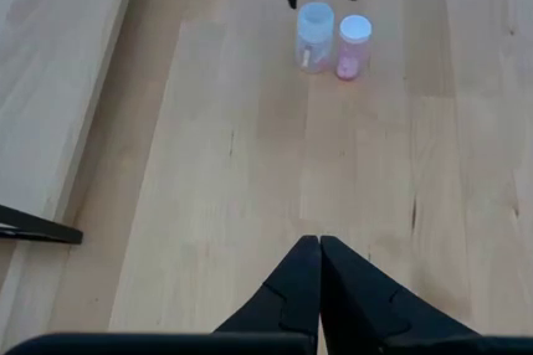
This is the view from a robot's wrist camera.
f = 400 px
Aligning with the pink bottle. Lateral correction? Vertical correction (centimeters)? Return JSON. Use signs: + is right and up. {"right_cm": 5.1, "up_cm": 6.7}
